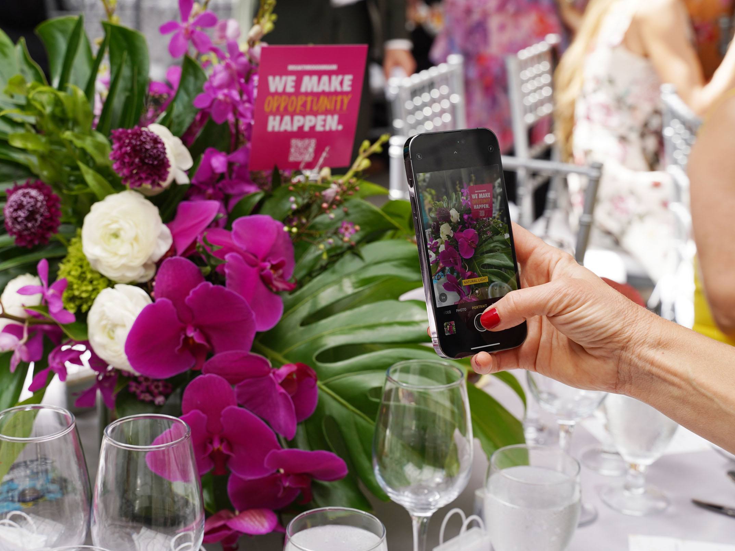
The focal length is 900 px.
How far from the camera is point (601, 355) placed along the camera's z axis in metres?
0.96

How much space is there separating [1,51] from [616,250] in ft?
5.97

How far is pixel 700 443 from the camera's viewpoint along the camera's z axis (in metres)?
1.24

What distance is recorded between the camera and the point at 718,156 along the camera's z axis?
1494 mm

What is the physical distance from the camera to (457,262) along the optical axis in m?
0.88

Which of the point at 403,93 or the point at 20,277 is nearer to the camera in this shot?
the point at 20,277

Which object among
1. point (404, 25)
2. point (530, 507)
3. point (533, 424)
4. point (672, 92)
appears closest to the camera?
point (530, 507)

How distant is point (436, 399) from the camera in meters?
0.82

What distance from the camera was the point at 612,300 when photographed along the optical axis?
35.9 inches

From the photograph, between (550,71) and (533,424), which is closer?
(533,424)

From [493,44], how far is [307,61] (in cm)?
304

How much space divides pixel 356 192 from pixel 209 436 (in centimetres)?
33

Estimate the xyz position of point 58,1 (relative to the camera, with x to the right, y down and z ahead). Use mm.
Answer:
(-1596, -1419, 4546)

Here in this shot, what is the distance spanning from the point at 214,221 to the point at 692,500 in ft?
2.16

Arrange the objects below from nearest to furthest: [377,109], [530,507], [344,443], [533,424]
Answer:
[530,507] → [344,443] → [533,424] → [377,109]

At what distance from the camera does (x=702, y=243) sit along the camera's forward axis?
1.51 meters

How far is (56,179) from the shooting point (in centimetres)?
97

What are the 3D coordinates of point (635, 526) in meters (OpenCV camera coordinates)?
(0.30, 0.29, 1.05)

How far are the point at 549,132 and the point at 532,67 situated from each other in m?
0.91

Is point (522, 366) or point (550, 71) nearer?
point (522, 366)

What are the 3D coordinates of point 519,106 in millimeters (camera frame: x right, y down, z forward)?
(484, -540, 2870)

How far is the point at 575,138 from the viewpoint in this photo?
278cm

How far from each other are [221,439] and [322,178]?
1.07ft
